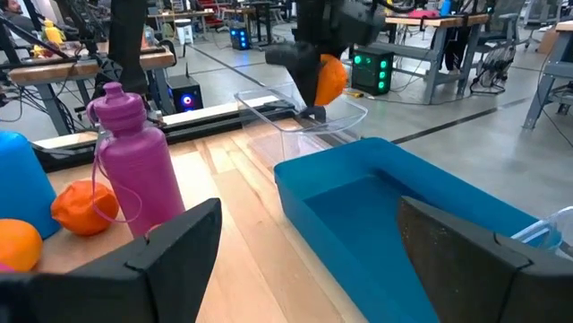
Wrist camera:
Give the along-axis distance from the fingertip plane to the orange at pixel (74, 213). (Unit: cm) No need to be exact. 21 centimeters.
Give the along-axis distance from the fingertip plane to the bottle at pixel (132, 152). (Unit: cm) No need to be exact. 19 centimeters.
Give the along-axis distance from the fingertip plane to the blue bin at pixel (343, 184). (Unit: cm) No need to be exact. 32 centimeters.
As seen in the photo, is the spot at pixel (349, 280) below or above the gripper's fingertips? Below.
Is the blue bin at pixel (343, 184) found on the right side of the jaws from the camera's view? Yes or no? Yes.
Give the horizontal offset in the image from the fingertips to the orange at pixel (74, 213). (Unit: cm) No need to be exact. Left: 27 centimeters.
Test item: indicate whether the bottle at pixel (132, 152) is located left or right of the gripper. Left.
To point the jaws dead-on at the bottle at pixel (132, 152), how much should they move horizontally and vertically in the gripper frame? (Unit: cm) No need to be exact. Left: 17 centimeters; down: 4 centimeters.
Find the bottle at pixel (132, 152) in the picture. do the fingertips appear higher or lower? Lower.
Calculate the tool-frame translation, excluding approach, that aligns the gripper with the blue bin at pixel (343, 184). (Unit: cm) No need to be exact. Right: 8 centimeters; down: 14 centimeters.
